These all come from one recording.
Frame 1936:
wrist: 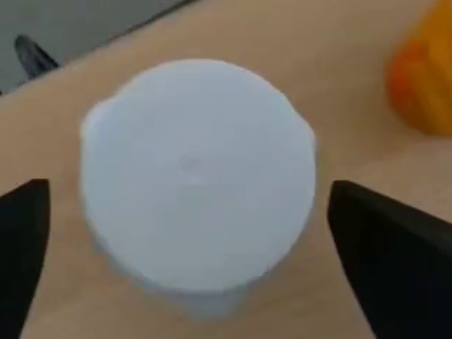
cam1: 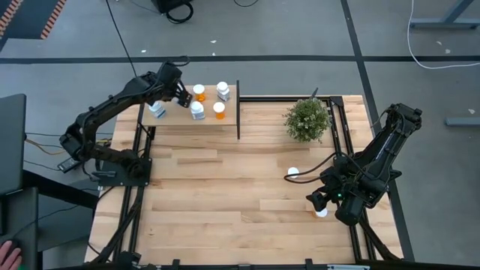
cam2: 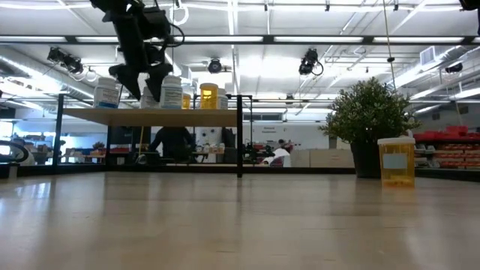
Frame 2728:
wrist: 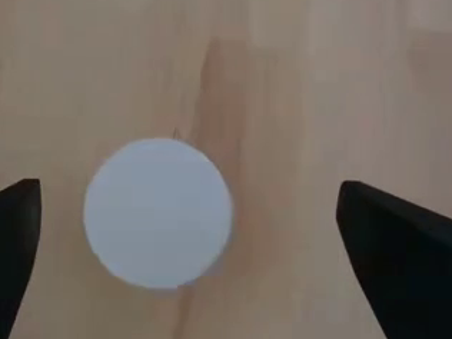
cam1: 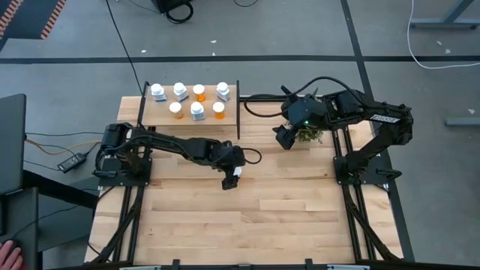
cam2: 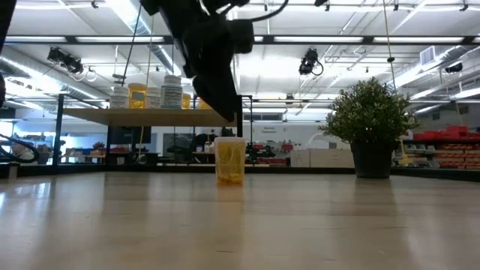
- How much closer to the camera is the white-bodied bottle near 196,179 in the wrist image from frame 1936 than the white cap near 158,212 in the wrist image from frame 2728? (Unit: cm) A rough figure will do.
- 6 cm.
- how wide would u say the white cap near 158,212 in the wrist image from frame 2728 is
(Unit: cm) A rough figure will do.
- 4 cm.
